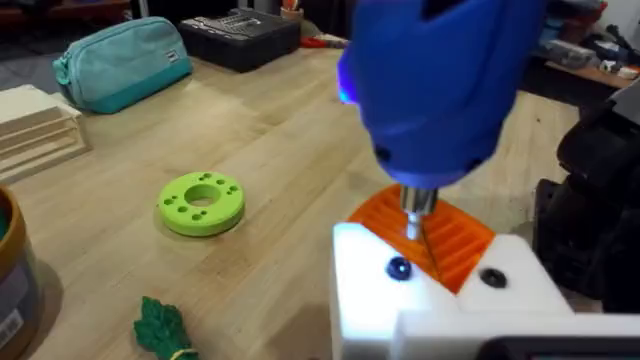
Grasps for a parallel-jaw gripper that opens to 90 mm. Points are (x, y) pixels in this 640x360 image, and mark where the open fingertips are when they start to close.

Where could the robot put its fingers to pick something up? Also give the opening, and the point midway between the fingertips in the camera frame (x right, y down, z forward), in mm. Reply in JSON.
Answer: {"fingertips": [[203, 204], [224, 244]], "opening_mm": 64, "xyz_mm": [-108, 42, 380]}

